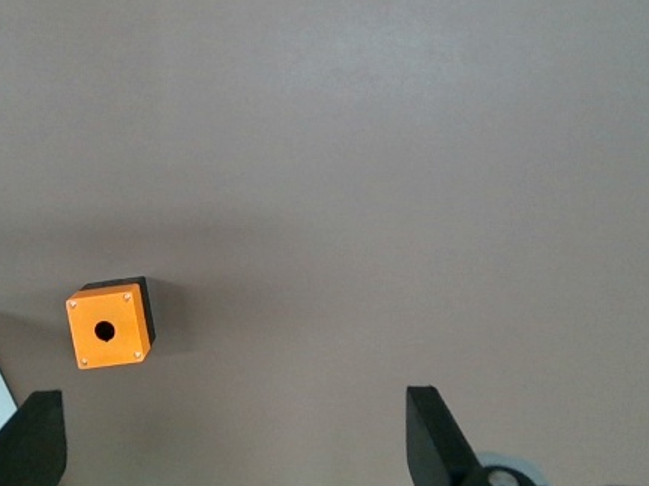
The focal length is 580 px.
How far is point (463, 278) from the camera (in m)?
0.657
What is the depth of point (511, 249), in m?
0.652
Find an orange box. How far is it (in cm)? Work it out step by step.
Position in the image: (108, 314)
Edge pixels: (104, 282), (117, 364)
Size in pixels = √((117 − 104)² + (364 − 282)²) = 83 px
Actual size ≈ 8.7 cm
Distance from the camera = focal length × actual size ÷ size in pixels = 580 × 8.7 ÷ 83 = 60.8 cm
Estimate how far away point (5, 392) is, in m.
0.666
